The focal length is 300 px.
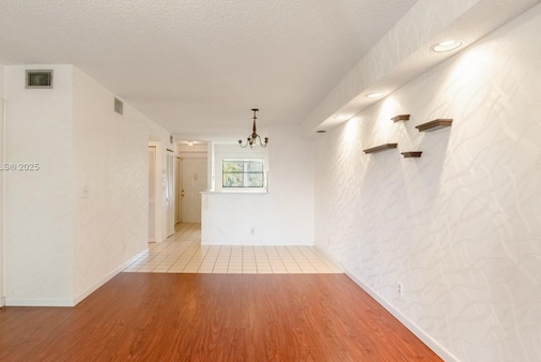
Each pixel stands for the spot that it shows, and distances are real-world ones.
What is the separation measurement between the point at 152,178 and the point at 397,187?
15.5ft

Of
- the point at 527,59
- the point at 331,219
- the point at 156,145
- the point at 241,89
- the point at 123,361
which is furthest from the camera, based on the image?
the point at 156,145

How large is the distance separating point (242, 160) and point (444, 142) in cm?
731

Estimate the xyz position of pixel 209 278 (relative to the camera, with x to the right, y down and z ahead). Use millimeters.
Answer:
(-810, 1257, 3919)

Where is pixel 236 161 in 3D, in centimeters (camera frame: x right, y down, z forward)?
(-107, -62, 921)

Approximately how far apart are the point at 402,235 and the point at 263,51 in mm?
1997

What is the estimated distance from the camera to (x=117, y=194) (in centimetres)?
391

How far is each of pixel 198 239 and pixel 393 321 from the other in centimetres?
450

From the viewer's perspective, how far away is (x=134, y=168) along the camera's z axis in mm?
4538

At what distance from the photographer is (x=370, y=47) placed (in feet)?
8.53

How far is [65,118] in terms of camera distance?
9.23 ft

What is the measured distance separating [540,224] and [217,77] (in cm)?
276

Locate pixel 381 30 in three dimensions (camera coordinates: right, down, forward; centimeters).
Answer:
(81, -112, 229)

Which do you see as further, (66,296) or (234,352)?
(66,296)

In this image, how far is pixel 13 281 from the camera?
2857mm

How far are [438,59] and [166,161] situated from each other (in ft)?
17.8

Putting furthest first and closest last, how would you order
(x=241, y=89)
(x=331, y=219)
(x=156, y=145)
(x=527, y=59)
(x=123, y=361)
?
1. (x=156, y=145)
2. (x=331, y=219)
3. (x=241, y=89)
4. (x=123, y=361)
5. (x=527, y=59)

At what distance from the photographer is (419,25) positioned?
192cm

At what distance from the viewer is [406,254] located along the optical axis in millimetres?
2728

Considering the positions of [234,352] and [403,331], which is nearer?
[234,352]

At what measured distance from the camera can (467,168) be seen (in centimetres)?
200

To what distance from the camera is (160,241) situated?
20.0ft

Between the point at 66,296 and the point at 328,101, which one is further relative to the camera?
the point at 328,101
